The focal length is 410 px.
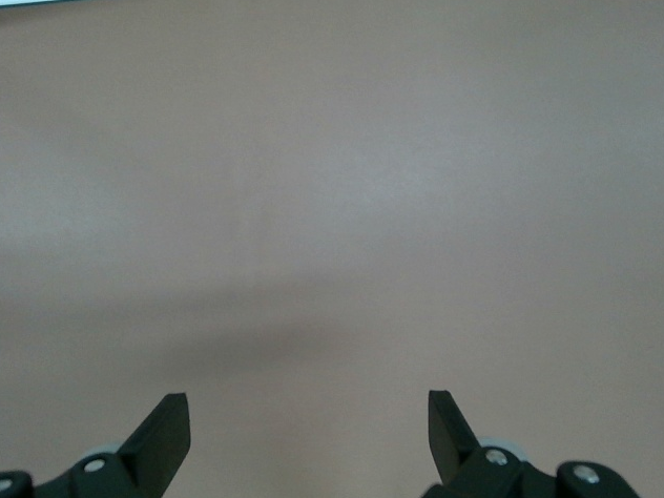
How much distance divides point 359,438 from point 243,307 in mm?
284

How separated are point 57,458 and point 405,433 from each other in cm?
57.0

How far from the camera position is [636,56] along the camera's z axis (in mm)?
606

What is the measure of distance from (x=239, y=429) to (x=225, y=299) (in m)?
0.213

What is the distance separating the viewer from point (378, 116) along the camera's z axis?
62.2 centimetres

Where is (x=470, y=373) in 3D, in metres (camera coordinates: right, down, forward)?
(0.220, 0.199, 0.643)

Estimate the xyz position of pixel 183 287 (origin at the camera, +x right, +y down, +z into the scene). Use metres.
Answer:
(-0.235, 0.061, 0.645)

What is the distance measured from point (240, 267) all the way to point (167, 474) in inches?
20.61

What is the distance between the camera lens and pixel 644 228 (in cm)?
62.3

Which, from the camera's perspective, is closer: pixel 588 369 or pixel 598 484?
pixel 598 484

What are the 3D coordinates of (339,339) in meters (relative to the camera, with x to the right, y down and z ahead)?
(0.013, 0.145, 0.646)

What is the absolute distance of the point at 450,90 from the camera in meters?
0.617

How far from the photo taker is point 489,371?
0.642m

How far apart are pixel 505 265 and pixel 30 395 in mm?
790

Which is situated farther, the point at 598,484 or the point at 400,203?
the point at 400,203

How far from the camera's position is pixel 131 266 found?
64.3cm

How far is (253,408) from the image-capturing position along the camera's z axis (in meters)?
0.654

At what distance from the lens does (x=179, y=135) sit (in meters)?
0.630

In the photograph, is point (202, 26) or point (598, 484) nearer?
point (598, 484)

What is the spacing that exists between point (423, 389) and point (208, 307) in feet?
1.205

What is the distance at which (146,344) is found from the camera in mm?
650
